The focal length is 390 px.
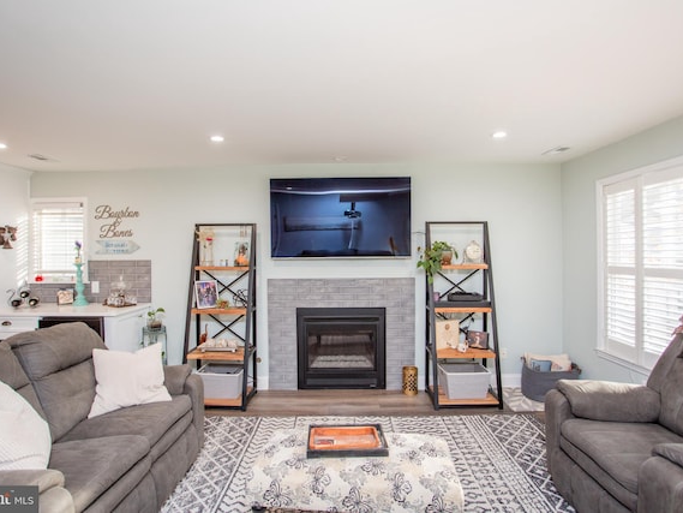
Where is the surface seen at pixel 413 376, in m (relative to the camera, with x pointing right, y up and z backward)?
(0.76, -1.27, -4.14)

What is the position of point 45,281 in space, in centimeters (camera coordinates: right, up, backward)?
(-336, -29, -444)

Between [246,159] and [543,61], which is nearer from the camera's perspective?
[543,61]

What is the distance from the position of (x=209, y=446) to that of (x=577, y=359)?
3.63m

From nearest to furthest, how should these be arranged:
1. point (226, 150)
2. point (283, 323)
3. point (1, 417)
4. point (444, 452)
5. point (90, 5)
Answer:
point (90, 5), point (1, 417), point (444, 452), point (226, 150), point (283, 323)

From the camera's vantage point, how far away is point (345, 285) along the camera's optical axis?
432 cm

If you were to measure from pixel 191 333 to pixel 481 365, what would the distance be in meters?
3.21

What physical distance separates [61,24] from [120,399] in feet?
7.09

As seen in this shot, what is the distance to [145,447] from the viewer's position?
216 centimetres

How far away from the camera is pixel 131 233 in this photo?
4426mm

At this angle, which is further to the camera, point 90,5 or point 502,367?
point 502,367

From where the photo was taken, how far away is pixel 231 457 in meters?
2.90

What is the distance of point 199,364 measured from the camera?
4.29 metres

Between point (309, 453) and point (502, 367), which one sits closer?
point (309, 453)

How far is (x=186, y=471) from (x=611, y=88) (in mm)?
3624

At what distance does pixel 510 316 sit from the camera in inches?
172

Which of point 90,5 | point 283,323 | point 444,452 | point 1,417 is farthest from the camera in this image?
point 283,323

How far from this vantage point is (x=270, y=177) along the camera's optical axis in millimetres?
4348

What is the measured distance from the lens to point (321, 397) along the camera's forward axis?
4.10 metres

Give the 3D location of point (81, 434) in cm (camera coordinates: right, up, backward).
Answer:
(-151, -103, -227)

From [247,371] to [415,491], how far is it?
2.50 metres

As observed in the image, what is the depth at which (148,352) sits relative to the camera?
284 cm

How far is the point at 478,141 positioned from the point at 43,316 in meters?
4.39
